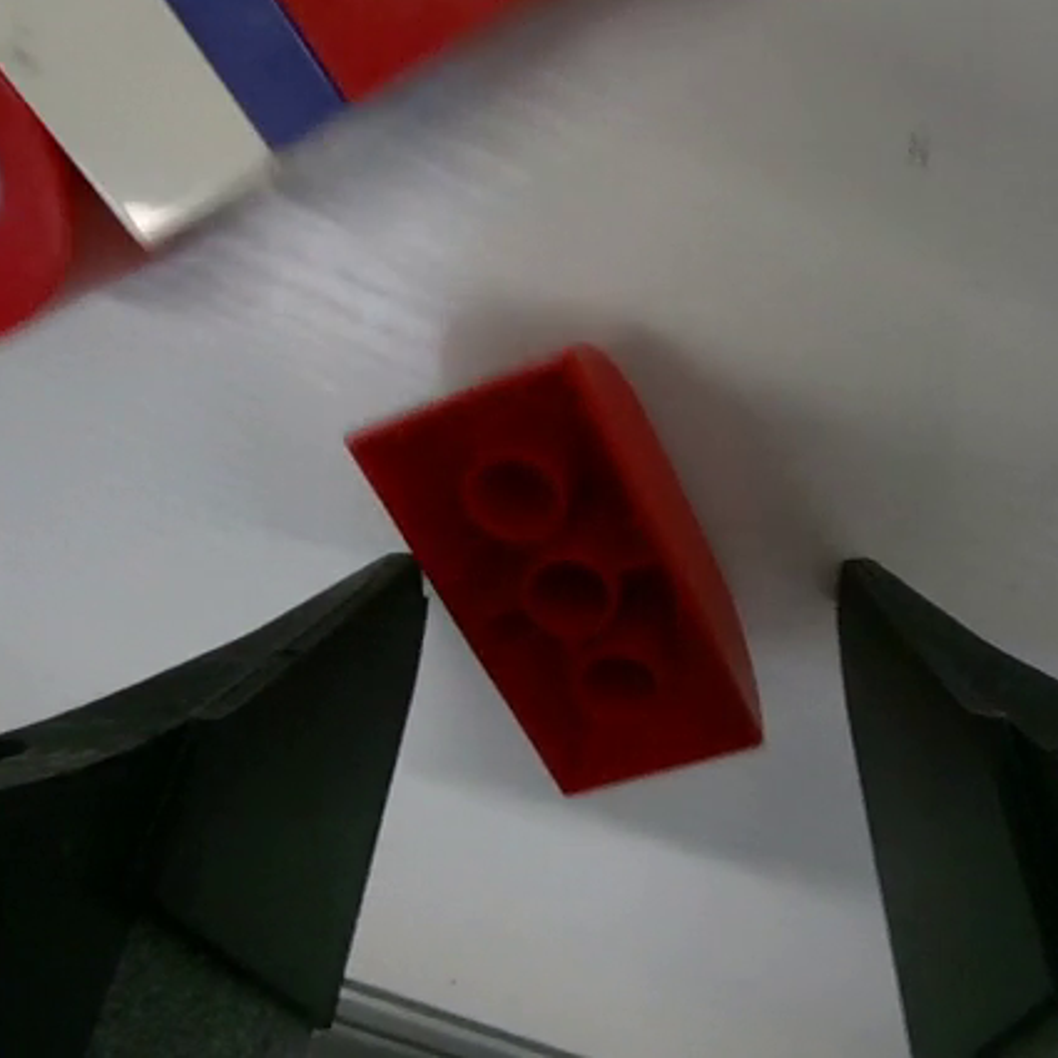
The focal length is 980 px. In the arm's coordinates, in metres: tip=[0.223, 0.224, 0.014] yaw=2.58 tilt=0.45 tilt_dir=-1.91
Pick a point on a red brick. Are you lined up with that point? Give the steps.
Red brick: pixel (563, 566)
Spot straight below the gripper: (626, 578)
Offset right in the picture ≈ -0.005 m
Offset up in the picture ≈ 0.012 m
Picture right, in the arm's axes = (cos(yaw), sin(yaw)) = (cos(2.58), sin(2.58)) = (-0.846, 0.533)
Picture up, in the arm's axes = (-sin(yaw), cos(yaw)) = (-0.533, -0.846)
Move = offset right * picture right + offset up * picture up = -0.005 * (-0.846, 0.533) + 0.012 * (-0.533, -0.846) = (-0.002, -0.013) m
New position = tip + move = (0.223, 0.224) + (-0.002, -0.013) = (0.221, 0.211) m
Distance to move = sqrt((-0.002)^2 + (-0.013)^2) = 0.013 m
Lined up (within 0.02 m)? 0.013 < 0.02, so yes
